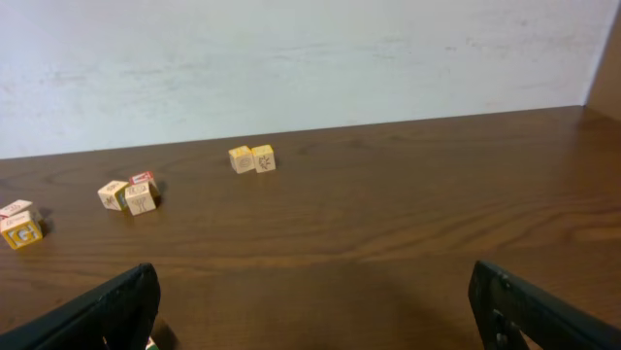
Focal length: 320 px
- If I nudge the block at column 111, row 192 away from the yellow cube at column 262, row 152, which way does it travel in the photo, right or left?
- left
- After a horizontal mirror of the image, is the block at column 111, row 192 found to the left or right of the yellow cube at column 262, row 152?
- right
